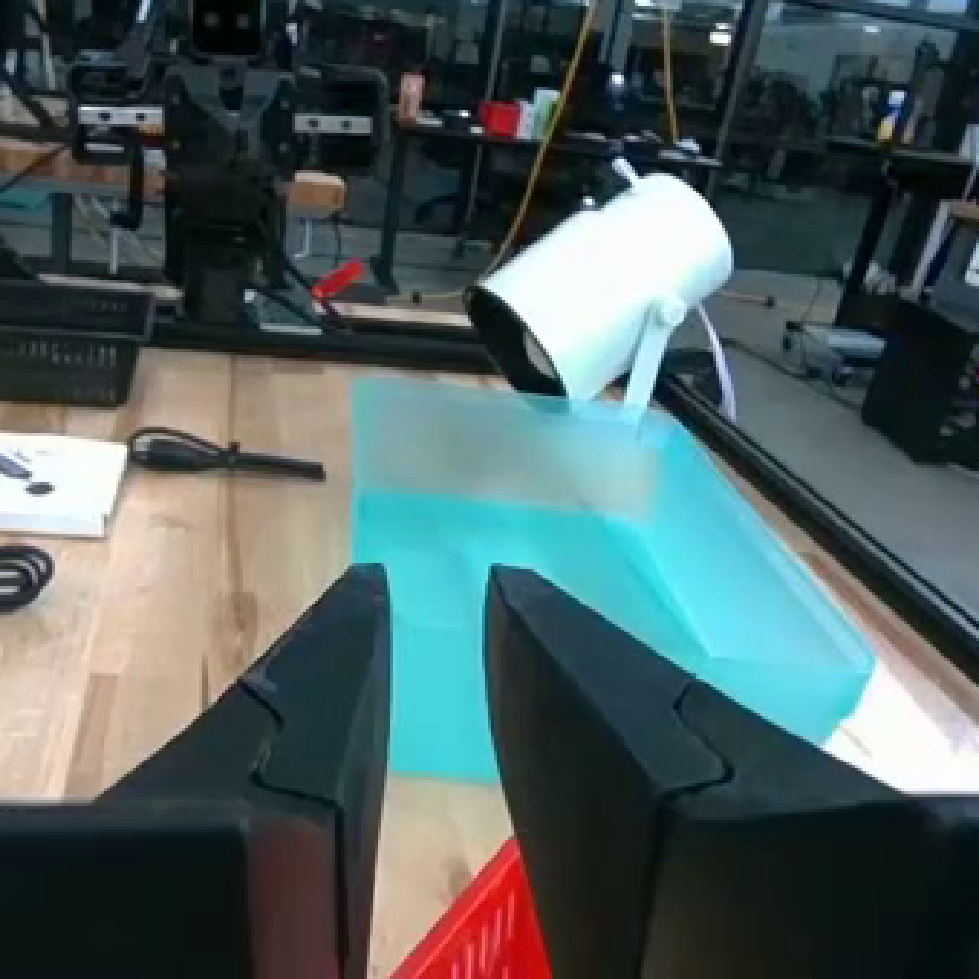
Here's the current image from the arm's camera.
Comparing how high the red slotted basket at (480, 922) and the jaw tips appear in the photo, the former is lower.
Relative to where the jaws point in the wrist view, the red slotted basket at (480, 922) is 120 mm down.
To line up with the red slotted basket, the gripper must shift right.
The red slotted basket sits 214 mm from the camera.
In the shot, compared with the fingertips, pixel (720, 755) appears lower.
